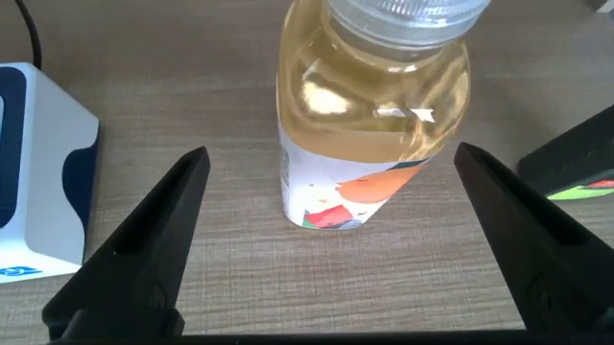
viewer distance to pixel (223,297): 20 cm
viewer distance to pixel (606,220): 24 cm
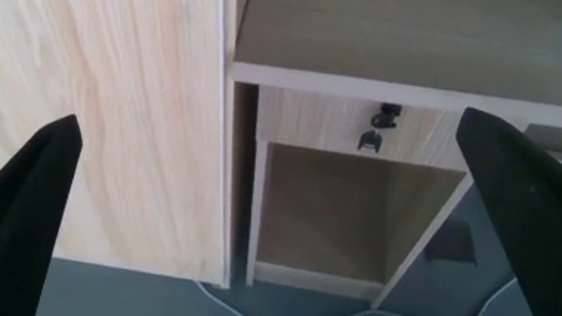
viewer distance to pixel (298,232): 94 cm
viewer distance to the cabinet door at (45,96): 50 cm
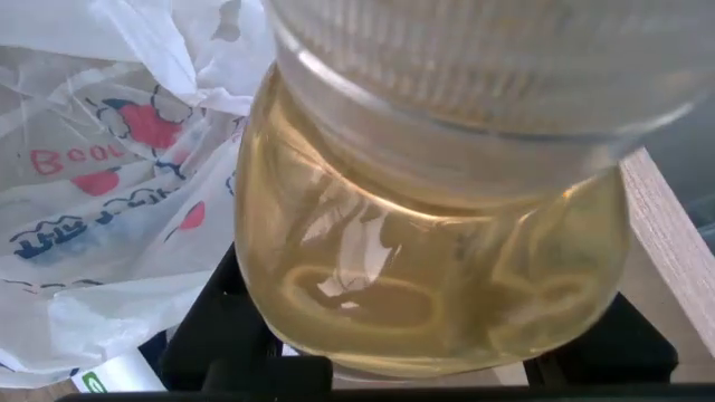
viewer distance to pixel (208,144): 30 cm
